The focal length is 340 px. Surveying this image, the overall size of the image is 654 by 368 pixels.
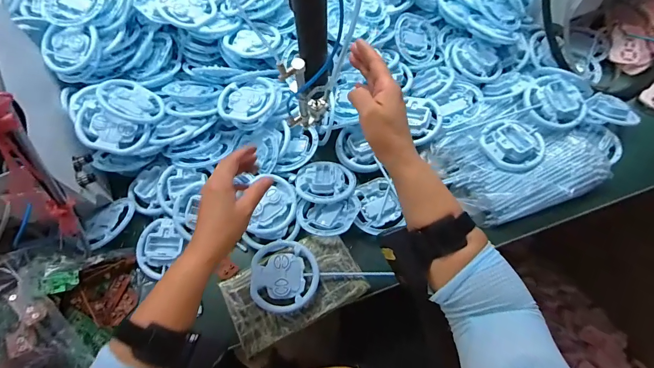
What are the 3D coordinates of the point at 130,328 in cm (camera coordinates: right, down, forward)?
(-20.0, 14.7, 34.9)

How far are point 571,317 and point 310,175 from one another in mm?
1058

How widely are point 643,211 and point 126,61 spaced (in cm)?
140.0

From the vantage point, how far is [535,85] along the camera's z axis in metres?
0.623

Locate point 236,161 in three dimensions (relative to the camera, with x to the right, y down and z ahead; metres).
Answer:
(-0.110, -0.028, 0.418)

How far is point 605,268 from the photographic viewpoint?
44.67 inches

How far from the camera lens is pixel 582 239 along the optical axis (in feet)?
3.961

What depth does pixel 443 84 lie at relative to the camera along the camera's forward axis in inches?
25.83

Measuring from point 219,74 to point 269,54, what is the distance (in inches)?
4.48

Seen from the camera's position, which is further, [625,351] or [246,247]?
[625,351]

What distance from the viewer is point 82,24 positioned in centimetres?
58.9

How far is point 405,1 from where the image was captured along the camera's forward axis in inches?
27.88

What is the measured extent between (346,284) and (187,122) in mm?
385

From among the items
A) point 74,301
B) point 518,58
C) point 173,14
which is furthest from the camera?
point 518,58

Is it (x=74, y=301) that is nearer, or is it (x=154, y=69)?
(x=74, y=301)

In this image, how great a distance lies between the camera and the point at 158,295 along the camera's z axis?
0.360 m

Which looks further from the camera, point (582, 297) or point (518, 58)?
point (582, 297)

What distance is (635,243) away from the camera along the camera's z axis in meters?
1.034

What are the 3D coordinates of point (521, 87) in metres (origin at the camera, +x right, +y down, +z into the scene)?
(0.361, -0.179, 0.638)

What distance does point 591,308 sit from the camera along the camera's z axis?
1171 mm

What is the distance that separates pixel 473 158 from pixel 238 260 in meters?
0.448

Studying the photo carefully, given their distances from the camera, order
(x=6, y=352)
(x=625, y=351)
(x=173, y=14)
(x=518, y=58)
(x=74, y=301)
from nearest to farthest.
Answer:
(x=6, y=352) → (x=74, y=301) → (x=173, y=14) → (x=518, y=58) → (x=625, y=351)

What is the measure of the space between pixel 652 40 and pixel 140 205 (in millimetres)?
1066
